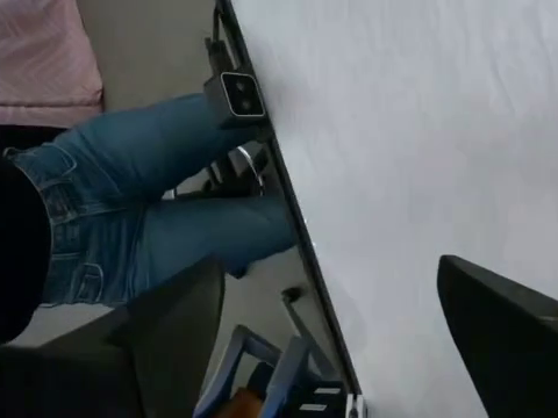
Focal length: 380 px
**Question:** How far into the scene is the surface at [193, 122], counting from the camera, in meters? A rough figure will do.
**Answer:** 0.77 m

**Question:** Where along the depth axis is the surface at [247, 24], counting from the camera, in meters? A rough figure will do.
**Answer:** 0.37 m

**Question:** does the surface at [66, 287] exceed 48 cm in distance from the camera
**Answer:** yep

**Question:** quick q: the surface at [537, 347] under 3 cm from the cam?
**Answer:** nope

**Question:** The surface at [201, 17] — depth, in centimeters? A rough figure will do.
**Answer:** 150 cm

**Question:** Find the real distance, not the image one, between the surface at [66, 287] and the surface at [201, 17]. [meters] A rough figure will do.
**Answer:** 1.21 m

